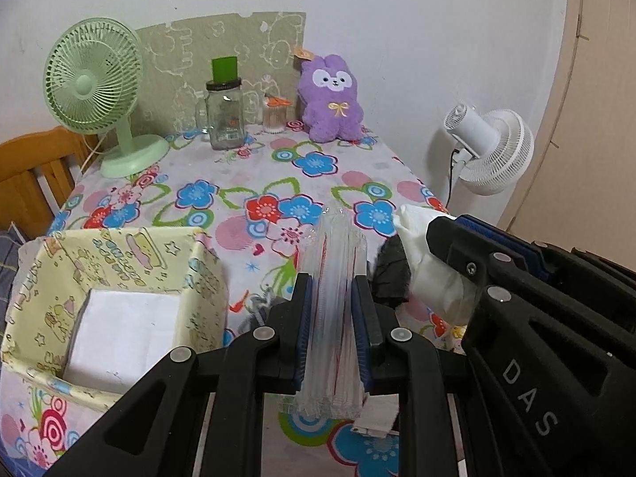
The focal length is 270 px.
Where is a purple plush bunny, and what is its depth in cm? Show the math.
Position in the image: (332, 96)
Opposite edges: (302, 103), (357, 95)
Span in the image = √((357 − 302)² + (103 − 95)²) = 56 px
True span ≈ 12.4 cm
Depth = focal length × true span / span in the image = 270 × 12.4 / 56 = 59.8 cm
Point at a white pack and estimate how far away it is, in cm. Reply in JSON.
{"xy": [331, 330], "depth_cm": 11.5}
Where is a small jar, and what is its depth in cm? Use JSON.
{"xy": [275, 116], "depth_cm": 58.2}
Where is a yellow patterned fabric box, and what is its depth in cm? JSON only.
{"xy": [105, 269], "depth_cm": 21.7}
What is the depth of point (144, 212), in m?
0.361
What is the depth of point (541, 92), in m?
0.825
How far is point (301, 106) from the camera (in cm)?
66.9
